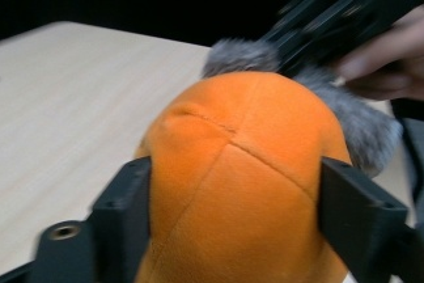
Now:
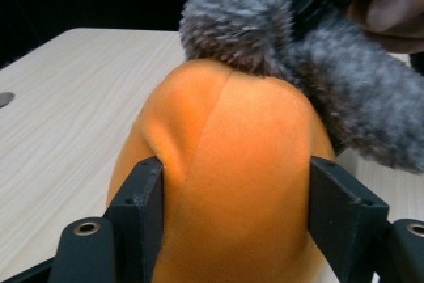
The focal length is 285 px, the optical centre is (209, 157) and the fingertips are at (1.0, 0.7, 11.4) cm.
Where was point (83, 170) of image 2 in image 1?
[69, 158]
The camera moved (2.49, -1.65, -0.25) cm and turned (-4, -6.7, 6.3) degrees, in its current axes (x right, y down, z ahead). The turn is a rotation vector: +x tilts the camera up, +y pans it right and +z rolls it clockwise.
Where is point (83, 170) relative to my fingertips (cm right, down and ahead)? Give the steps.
Same point in image 1: (69, 158)
Lens distortion: small
With the camera's turn undone = (69, 158) rotated by (4, 6.7, -6.3) degrees = (108, 151)
Parallax in x = 108 - 83 = 25 px
Pixels from centre = 108 - 209 = -101 px
Depth = (focal length × move right - pixels from centre × move ahead) / parallax = (285 × 2.49 - (-101) × (-0.25)) / 25 = (709.65 - 25.25) / 25 = 684.4 / 25 = 27.4 cm
Right of the camera = (x - centre x) × depth / focal length = (83 - 209) × 27.4 / 285 = -12.1 cm
Down from the camera = (y - centre y) × depth / focal length = (170 - 157) × 27.4 / 285 = 1.2 cm
From the fingertips = (right, down, depth) - fingertips = (-12.1, 1.2, 27.4) - (1.0, 0.7, 11.4) = (-13.1, 0.5, 16.0) cm
Is that point where the fingertips would close? no
